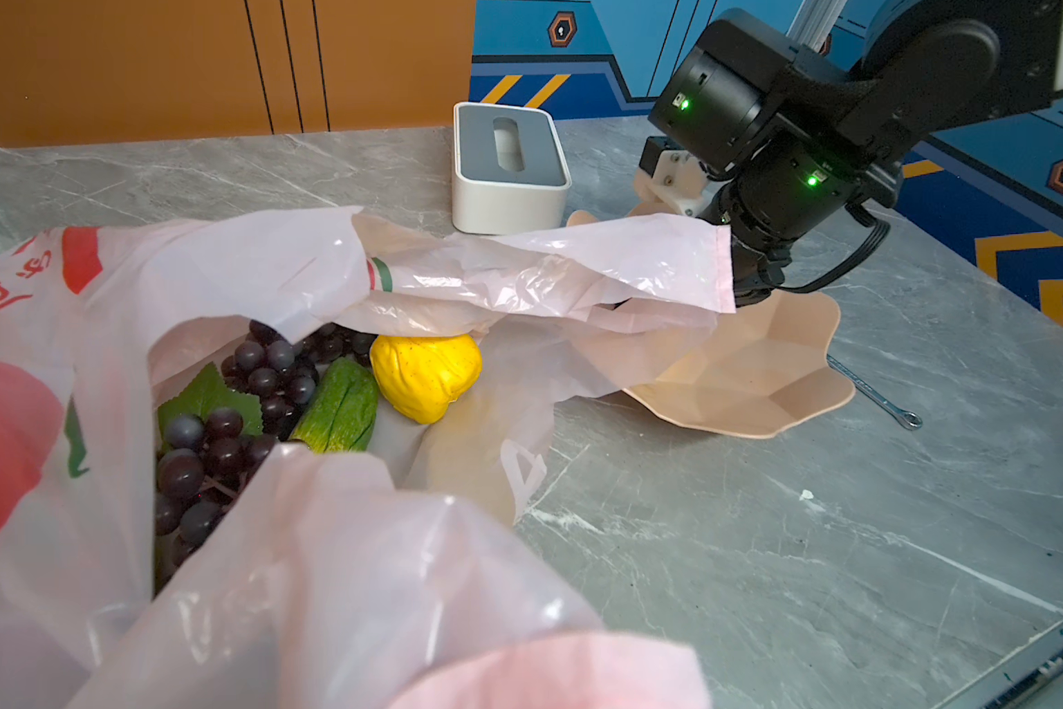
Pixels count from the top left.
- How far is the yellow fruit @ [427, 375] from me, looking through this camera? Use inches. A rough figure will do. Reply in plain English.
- It's about 12 inches away.
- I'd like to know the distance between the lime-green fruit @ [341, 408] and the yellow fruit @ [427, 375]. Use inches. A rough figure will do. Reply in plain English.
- Around 2 inches.
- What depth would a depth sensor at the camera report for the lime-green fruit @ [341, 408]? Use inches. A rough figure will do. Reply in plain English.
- Roughly 12 inches.
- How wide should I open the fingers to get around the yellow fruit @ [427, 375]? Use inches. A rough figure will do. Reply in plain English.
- Probably around 3 inches.
